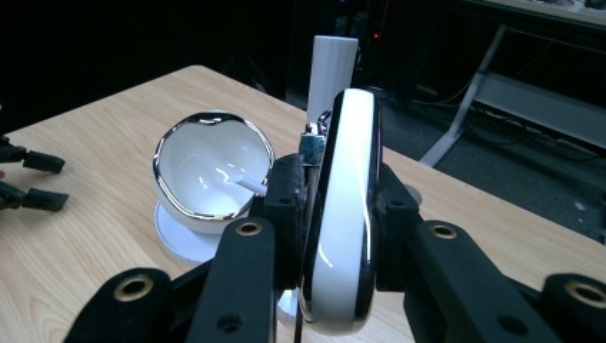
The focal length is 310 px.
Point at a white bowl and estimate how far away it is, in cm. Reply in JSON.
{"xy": [213, 150], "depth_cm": 37.0}
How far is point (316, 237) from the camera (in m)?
0.07
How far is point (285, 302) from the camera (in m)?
0.30
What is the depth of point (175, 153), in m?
0.34
